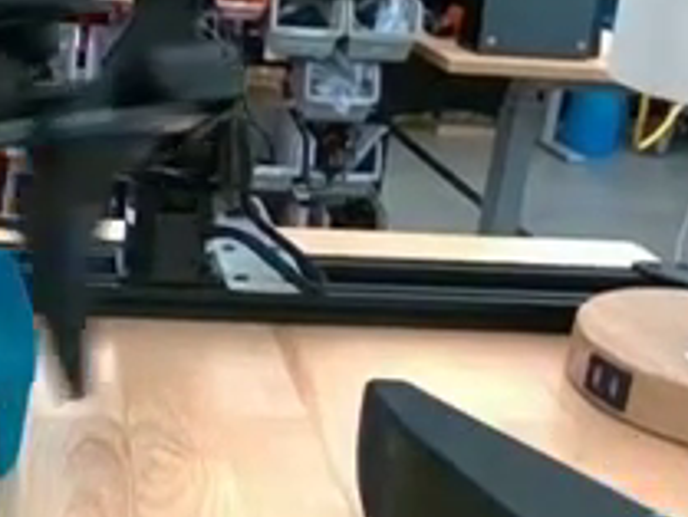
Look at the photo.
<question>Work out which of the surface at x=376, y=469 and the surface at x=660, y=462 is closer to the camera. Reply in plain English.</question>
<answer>It's the surface at x=376, y=469.</answer>
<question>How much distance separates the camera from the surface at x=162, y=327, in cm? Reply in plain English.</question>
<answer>About 62.6cm from the camera.</answer>
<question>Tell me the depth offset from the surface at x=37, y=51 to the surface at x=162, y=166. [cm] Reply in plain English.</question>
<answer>Estimated 34.1cm.</answer>
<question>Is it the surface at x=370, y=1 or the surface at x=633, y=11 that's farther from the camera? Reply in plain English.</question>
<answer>The surface at x=370, y=1 lies farther out.</answer>
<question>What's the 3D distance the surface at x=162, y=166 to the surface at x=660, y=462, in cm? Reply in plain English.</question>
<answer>My estimate is 30.0cm.</answer>
